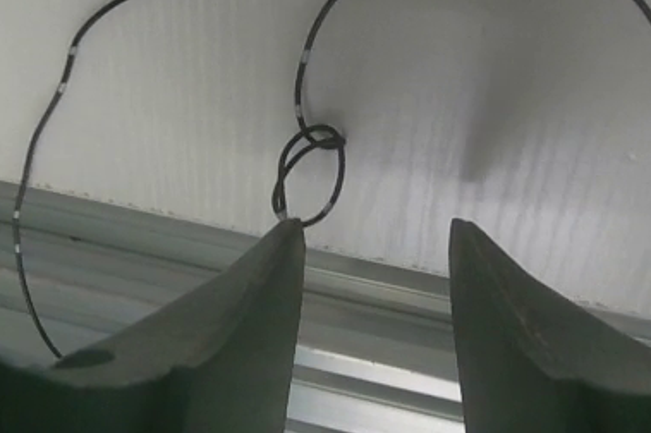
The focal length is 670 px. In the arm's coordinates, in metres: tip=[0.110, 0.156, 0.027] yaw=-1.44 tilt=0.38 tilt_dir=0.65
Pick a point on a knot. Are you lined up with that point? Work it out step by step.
Knot: at (320, 138)
Spot straight below the gripper: (400, 157)
Gap right in the image ≈ -0.021 m
Gap up in the image ≈ 0.005 m
Image right, in the arm's axes = (cos(yaw), sin(yaw)) = (cos(-1.44), sin(-1.44)) = (0.130, -0.991)
Image up, in the arm's axes = (-sin(yaw), cos(yaw)) = (0.991, 0.130)
Move = gap right × image right + gap up × image up = -0.021 × (0.130, -0.991) + 0.005 × (0.991, 0.130) = (0.002, 0.021) m
Target = tip + move = (0.110, 0.156) + (0.002, 0.021) = (0.112, 0.177) m
Length of the move = √(0.002² + 0.021²) = 0.021 m
Lined up (within 0.02 m)? 0.021 ≥ 0.02, so no
